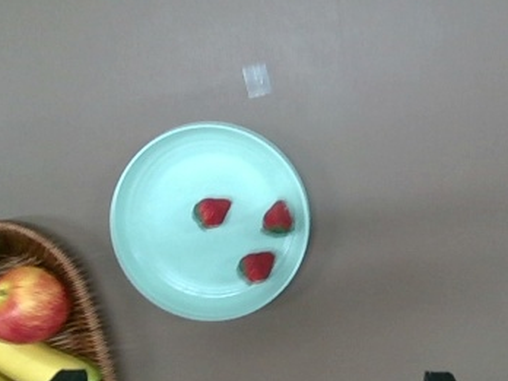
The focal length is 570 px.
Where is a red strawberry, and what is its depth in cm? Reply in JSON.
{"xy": [254, 266], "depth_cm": 56.3}
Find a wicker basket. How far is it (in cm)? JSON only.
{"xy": [21, 244], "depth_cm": 56.8}
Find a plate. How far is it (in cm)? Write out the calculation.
Location: (177, 262)
Opposite edges: (140, 151), (279, 291)
Span in pixels = sqrt((279 - 140)**2 + (291 - 151)**2) = 197 px
Real span ~ 19.7 cm
Distance from the camera = focal length * real span / span in pixels = 570 * 19.7 / 197 = 57.0 cm
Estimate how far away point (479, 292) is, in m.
0.58
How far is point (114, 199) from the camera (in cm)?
56.2
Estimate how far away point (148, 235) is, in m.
0.58
